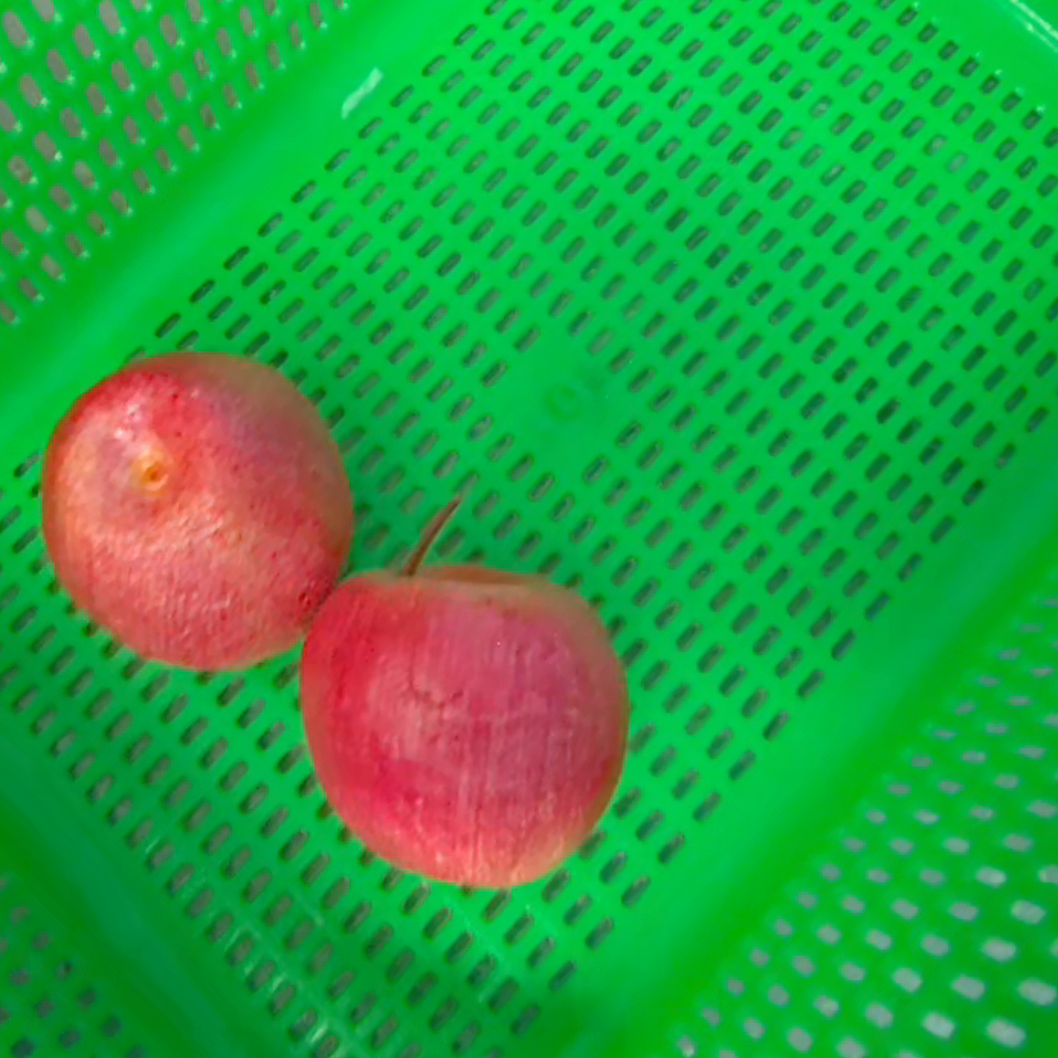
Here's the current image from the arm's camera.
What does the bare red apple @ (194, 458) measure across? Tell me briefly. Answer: About 5.8 cm, judging by the image.
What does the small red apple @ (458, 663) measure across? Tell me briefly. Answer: About 6.2 cm.
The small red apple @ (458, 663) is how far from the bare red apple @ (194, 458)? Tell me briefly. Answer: roughly 5.9 cm
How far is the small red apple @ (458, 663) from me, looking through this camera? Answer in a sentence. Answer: The camera is 17.8 cm from the small red apple @ (458, 663).
